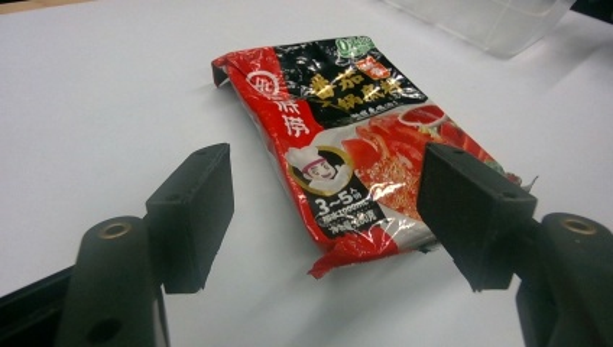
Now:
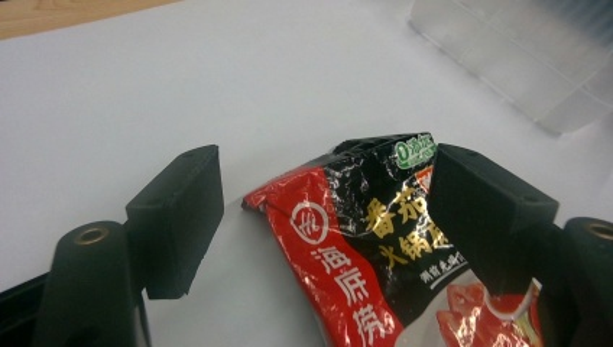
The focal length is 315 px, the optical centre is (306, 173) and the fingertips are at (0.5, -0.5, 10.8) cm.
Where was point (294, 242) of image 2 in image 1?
[250, 91]
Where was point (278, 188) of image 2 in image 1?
[236, 54]
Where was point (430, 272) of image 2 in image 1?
[359, 114]
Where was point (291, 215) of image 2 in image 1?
[247, 76]
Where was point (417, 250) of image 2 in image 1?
[351, 104]
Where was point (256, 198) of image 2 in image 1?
[219, 61]
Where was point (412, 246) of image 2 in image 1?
[348, 102]
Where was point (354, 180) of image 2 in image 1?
[300, 59]
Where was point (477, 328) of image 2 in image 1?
[387, 129]
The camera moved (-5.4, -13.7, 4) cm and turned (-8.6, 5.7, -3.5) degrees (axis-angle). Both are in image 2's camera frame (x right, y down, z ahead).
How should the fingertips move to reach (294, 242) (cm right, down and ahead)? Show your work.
Same point in image 1: (250, 91)
Lens distortion: small
With the camera's turn undone = (250, 91) rotated by (8.6, -5.7, 3.5) degrees = (220, 31)
Disparity in y = 31 - 242 = -211 px
Pixels from centre = 31 - 173 = -142 px
Depth = (focal length × move down - pixels from centre × move ahead) / disparity = (315 × (-13.7) - (-142) × 4) / (-211) = (-4315.5 - (-568)) / (-211) = -3747.5 / (-211) = 17.8 cm
Right of the camera = (x - centre x) × depth / focal length = (294 - 306) × 17.8 / 315 = -0.7 cm
Down from the camera = (y - centre y) × depth / focal length = (242 - 173) × 17.8 / 315 = 3.9 cm
From the fingertips = (right, down, depth) - fingertips = (-0.7, 3.9, 17.8) - (0.5, -0.5, 10.8) = (-1.2, 4.4, 7.0) cm
Between the fingers? no
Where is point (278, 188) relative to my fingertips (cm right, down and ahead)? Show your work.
Same point in image 1: (236, 54)
Lens distortion: small
With the camera's turn undone = (236, 54) rotated by (8.6, -5.7, 3.5) degrees = (205, -14)
Disparity in y = -14 - 188 = -202 px
Pixels from centre = -14 - 173 = -187 px
Depth = (focal length × move down - pixels from centre × move ahead) / disparity = (315 × (-13.7) - (-187) × 4) / (-202) = (-4315.5 - (-748)) / (-202) = -3567.5 / (-202) = 17.7 cm
Right of the camera = (x - centre x) × depth / focal length = (278 - 306) × 17.7 / 315 = -1.6 cm
Down from the camera = (y - centre y) × depth / focal length = (188 - 173) × 17.7 / 315 = 0.8 cm
From the fingertips = (right, down, depth) - fingertips = (-1.6, 0.8, 17.7) - (0.5, -0.5, 10.8) = (-2.1, 1.3, 6.9) cm
Between the fingers? no
